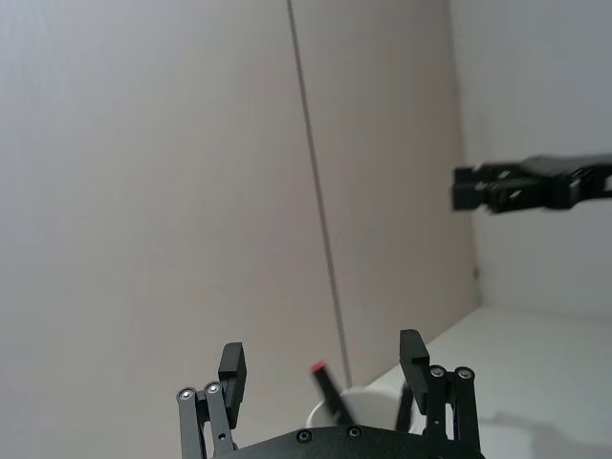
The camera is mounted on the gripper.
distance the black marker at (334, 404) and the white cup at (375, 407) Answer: approx 4.2 cm
